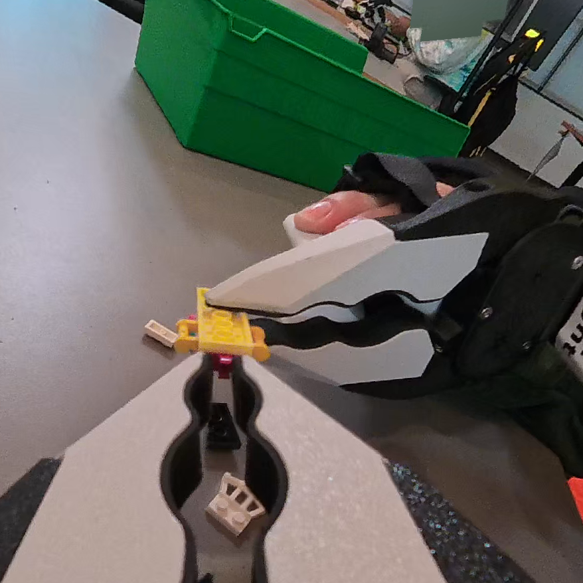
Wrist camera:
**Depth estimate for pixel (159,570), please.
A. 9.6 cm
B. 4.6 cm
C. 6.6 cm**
C.

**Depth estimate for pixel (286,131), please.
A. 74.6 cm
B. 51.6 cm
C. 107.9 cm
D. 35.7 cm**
B.

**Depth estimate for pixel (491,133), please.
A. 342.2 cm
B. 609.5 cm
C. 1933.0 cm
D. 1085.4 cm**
A.

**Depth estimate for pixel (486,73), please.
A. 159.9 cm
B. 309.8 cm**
B.

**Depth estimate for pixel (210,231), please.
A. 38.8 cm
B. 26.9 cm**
A.

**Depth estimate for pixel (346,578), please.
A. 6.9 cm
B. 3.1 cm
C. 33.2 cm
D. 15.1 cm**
A.

